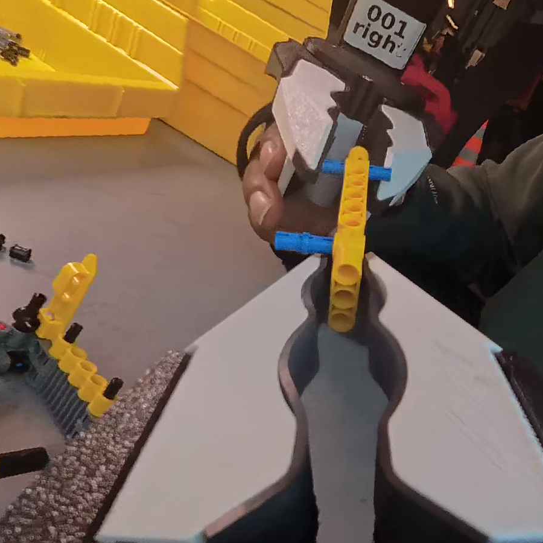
Q: Does the point at (419, 85) sit beyond the 290 cm mark from the camera?
A: no
Q: Give me the range from the camera to the point at (255, 244). No need to be exact.
A: 38 cm
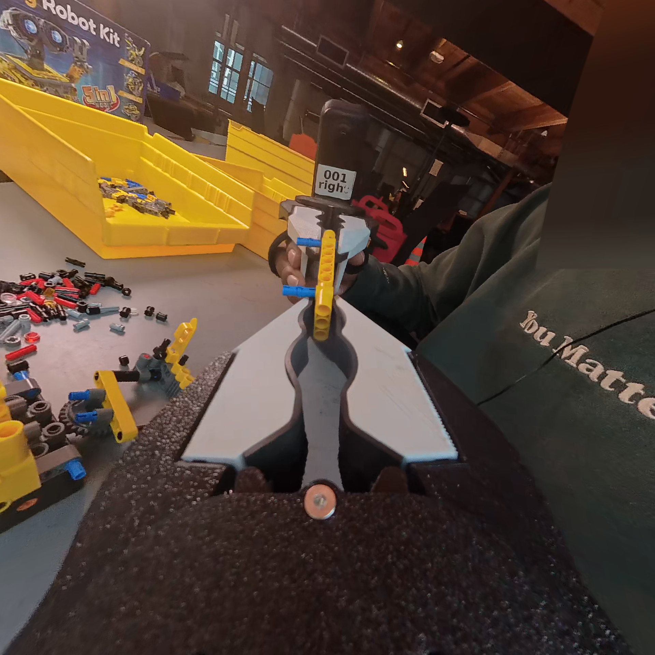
Q: Does the point at (412, 647) sit beyond the 1.6 cm mark from the camera?
A: yes
Q: Give me the range from the camera to the point at (95, 7). No need to be exact.
A: 214 cm
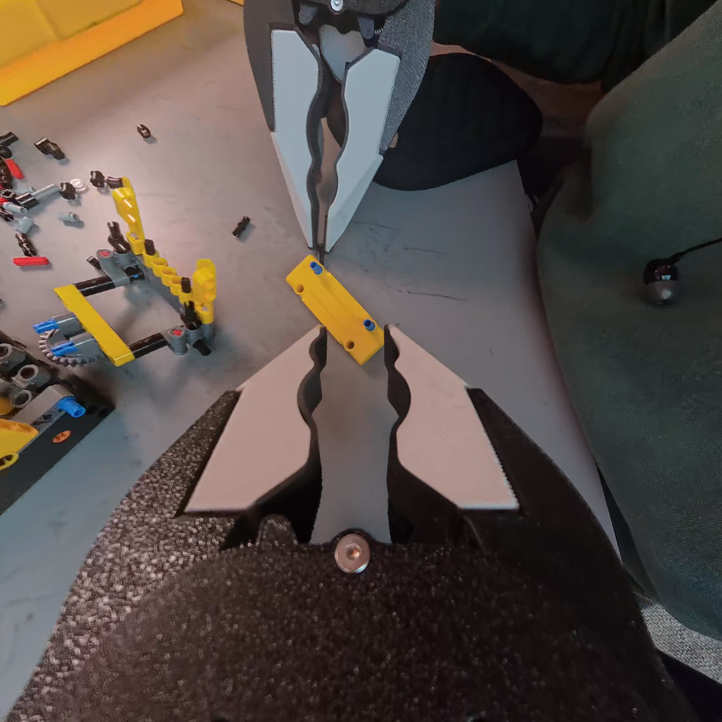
Q: Does the point at (716, 333) sit beyond the 20 cm mark from the camera?
A: no
Q: Give me the range from the camera to the point at (193, 508). No need to be exact.
A: 6 cm
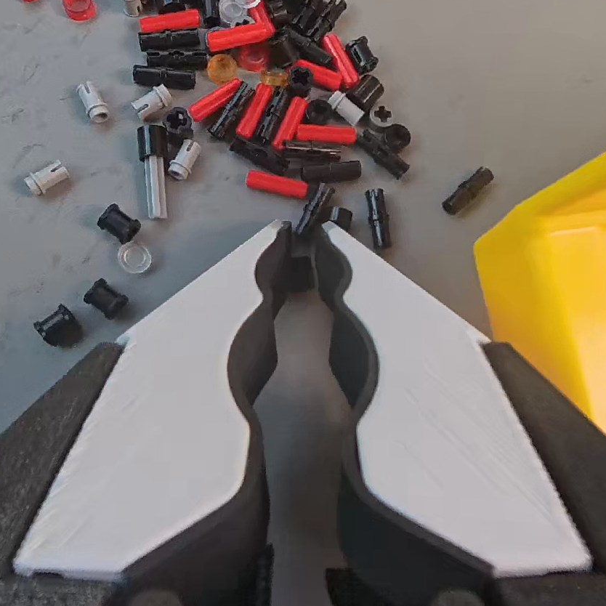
Q: Does the point at (221, 174) sit beyond the 30 cm mark from the camera?
A: no
Q: Give me the range from the camera to the point at (75, 285). No need to be exact.
A: 15 cm
